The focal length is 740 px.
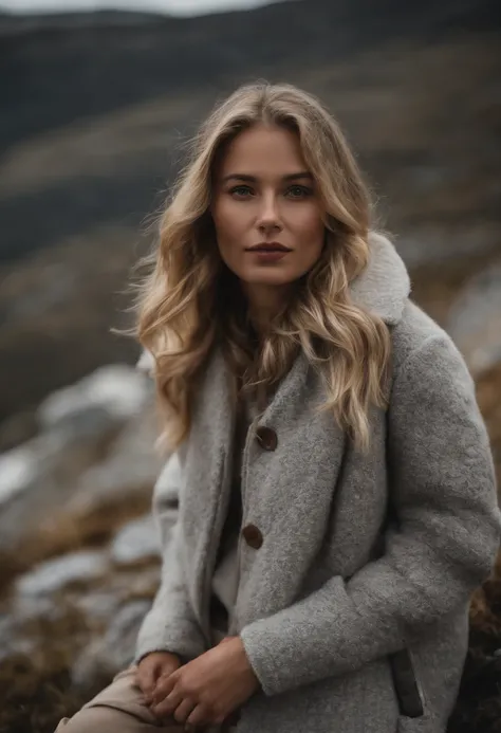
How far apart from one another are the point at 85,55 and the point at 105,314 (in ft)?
6.08

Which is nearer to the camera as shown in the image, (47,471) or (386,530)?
(386,530)

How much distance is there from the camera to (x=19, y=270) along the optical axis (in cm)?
523

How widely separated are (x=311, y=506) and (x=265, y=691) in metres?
0.38

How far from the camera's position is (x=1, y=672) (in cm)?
270

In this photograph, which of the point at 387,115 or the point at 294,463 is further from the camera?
the point at 387,115

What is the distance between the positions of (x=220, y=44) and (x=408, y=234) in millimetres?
1869

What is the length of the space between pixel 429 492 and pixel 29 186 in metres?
4.54

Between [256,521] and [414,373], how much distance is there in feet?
1.51

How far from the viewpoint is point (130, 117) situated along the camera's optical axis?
17.5 ft

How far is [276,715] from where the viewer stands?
1567 millimetres

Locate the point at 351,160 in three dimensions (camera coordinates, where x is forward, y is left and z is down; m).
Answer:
(1.60, -0.22, -0.45)

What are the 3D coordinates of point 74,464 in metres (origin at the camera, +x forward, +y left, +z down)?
(4.55, 1.08, 0.61)

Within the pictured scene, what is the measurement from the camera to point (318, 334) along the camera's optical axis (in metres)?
1.54

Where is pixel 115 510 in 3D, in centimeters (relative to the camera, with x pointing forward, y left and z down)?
(374, 68, 73)

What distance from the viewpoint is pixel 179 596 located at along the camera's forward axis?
1.89 m

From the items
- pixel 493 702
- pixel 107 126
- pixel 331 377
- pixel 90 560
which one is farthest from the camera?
pixel 107 126

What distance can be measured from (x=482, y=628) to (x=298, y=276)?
1.18m

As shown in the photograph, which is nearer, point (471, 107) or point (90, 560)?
point (90, 560)

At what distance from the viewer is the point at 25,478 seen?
4480mm

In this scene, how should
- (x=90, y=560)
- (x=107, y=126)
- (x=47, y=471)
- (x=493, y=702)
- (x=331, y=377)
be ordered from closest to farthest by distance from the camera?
(x=331, y=377) < (x=493, y=702) < (x=90, y=560) < (x=47, y=471) < (x=107, y=126)

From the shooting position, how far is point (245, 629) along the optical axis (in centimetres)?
152

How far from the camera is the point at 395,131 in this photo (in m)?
5.07
